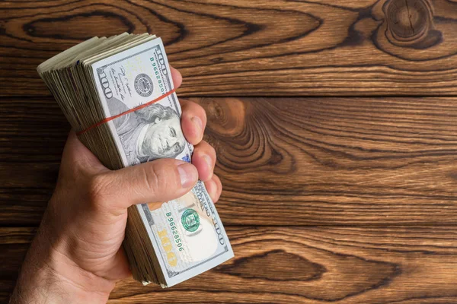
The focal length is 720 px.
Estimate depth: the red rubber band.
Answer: 46.3cm
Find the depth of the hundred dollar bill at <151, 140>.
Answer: 47.4cm
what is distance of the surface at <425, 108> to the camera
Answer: 53.5cm
